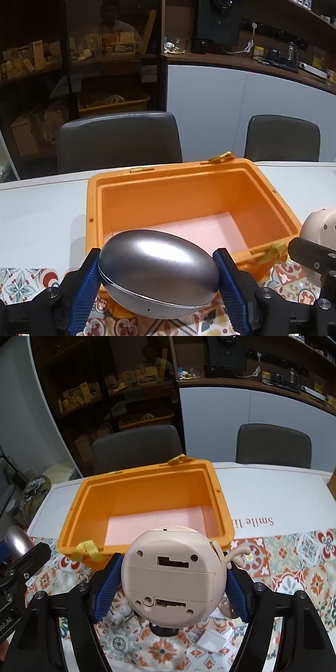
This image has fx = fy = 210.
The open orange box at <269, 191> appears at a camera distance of 315 millimetres.
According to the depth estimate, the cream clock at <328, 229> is 124 millimetres from the camera.
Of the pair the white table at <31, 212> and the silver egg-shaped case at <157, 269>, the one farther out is the white table.
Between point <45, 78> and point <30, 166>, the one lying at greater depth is point <45, 78>.
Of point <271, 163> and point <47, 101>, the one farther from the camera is point <47, 101>.
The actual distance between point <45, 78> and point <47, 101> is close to 325 millimetres.
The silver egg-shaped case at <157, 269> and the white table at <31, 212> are 488 millimetres apart.
